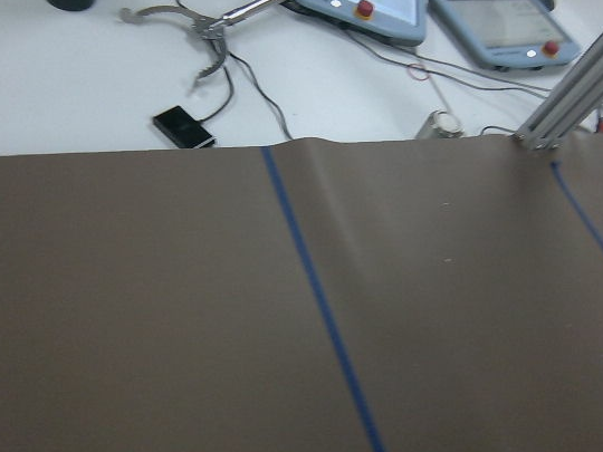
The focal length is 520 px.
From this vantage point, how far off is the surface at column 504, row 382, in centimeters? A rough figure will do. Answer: The depth is 49 cm.
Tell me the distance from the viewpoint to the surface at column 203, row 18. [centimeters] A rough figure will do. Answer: 79 cm.
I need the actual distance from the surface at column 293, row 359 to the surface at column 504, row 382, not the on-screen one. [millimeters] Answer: I'd say 210 mm.
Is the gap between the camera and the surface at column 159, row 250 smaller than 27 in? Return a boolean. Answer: true
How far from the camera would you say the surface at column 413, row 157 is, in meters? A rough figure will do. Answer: The depth is 0.63 m.
